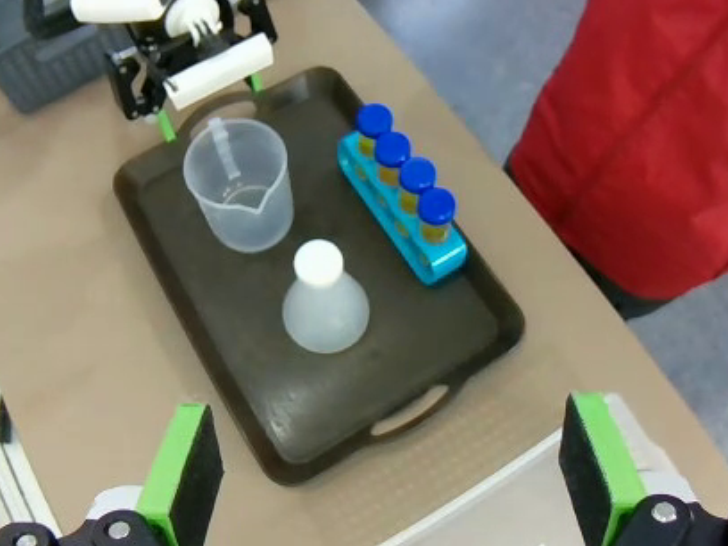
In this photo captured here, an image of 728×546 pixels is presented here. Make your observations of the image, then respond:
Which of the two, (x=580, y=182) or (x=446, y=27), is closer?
(x=580, y=182)

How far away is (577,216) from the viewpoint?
785 mm

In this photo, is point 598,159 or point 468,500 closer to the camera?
point 468,500

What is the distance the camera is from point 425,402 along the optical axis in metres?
0.606

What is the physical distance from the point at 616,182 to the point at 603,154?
1.37 inches

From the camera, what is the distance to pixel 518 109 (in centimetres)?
183.1

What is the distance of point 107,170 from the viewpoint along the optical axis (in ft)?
2.315

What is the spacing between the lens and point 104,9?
0.376 m

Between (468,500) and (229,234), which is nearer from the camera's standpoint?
(468,500)

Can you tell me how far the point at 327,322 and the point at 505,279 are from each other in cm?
20.1

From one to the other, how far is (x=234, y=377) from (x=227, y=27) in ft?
1.079

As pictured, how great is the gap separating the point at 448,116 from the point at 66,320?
48.3cm

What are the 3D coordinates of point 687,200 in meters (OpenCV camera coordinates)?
(0.333, -0.071, 0.608)

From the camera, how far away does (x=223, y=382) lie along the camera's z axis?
1.958 ft

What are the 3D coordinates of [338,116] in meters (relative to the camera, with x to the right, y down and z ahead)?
(-0.030, -0.178, 0.727)

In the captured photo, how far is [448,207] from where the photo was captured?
0.555 metres

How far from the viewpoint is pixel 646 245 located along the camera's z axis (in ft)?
2.331

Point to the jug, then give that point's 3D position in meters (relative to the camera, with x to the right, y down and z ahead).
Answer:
(239,182), at (-0.130, -0.093, 0.664)
